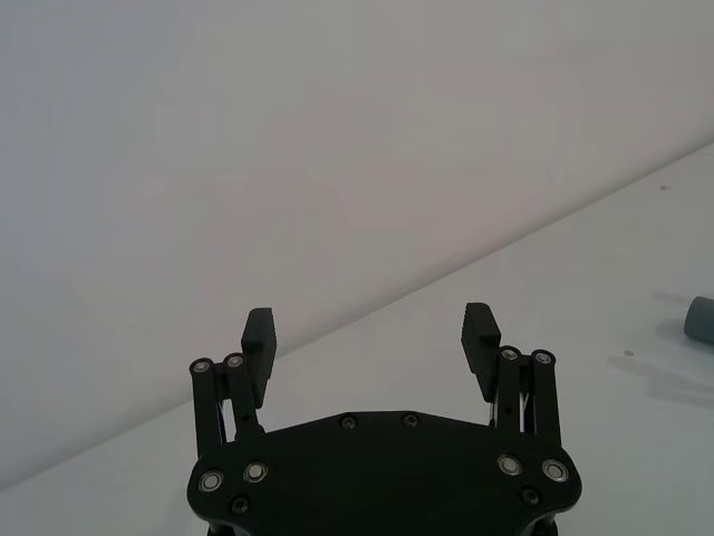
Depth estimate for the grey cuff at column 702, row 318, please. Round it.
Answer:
30 cm
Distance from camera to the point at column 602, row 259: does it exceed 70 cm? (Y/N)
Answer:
N
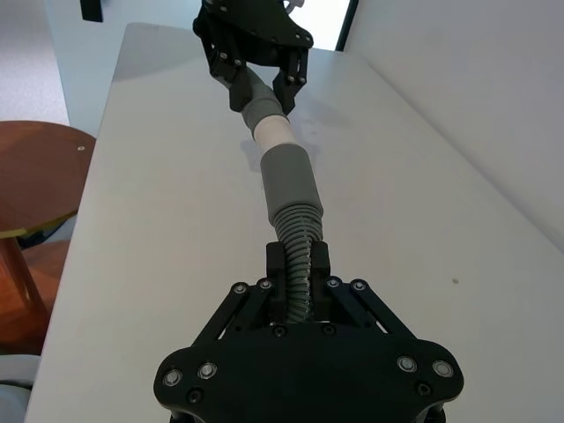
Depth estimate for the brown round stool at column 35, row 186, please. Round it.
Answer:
88 cm
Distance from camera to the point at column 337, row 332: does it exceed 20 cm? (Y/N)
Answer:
N
